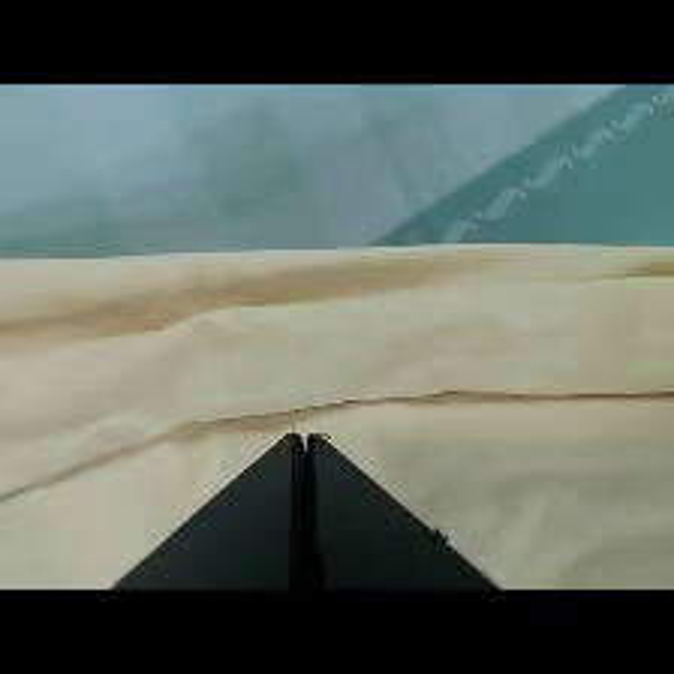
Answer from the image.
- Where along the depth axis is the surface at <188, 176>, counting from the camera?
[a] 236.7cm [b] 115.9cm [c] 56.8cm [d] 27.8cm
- d
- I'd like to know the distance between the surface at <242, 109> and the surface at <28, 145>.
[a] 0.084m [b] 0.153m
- a
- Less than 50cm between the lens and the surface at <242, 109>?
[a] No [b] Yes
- b
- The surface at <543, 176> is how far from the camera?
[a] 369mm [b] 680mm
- a
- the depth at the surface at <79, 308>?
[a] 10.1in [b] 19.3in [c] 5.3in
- a
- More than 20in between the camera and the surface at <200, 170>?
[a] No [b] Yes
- a
